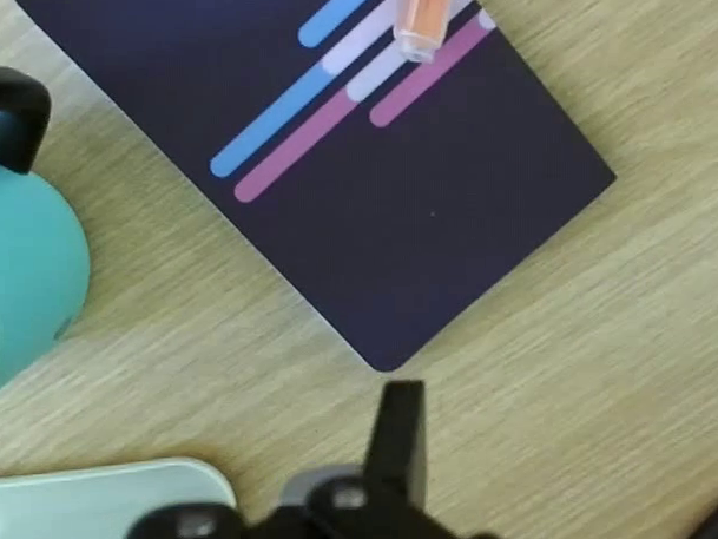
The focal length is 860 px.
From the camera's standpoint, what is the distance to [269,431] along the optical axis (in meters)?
0.393

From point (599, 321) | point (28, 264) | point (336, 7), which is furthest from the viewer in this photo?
point (599, 321)

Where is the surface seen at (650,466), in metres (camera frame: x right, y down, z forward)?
(0.137, 0.094, 0.392)

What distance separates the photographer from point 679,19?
346mm

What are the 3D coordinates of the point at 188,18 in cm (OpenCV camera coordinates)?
(-6.2, -9.4, 34.5)

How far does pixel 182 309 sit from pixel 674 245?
214mm

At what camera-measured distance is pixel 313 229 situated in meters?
0.362

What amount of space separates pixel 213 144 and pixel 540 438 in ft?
0.627

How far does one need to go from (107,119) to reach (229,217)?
60mm

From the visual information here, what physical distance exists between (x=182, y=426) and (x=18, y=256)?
0.120 m

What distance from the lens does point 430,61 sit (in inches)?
13.51

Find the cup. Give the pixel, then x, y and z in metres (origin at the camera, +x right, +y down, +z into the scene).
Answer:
(27,250), at (-0.109, -0.006, 0.313)

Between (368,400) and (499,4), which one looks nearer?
(499,4)

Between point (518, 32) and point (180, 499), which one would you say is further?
point (180, 499)

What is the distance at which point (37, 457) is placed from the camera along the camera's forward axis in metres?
0.401

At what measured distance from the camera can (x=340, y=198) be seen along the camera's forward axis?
35.8cm

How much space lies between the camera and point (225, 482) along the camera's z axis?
1.299ft

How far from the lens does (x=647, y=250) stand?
0.369 m
